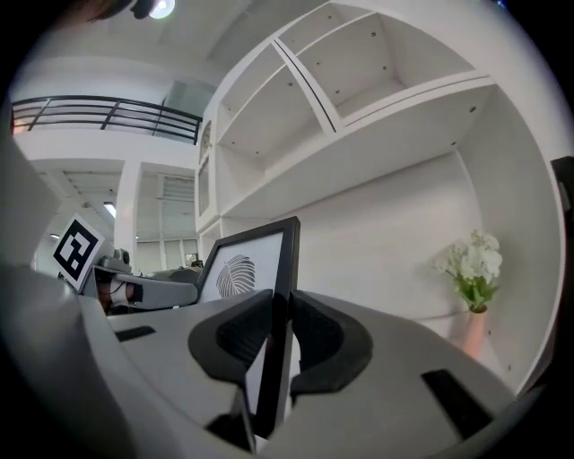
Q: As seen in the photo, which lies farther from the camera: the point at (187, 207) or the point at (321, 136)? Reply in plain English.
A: That would be the point at (187, 207).
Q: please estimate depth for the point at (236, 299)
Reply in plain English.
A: Approximately 84 mm.
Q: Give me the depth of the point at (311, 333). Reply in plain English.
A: The camera is 77 mm from the point at (311, 333).
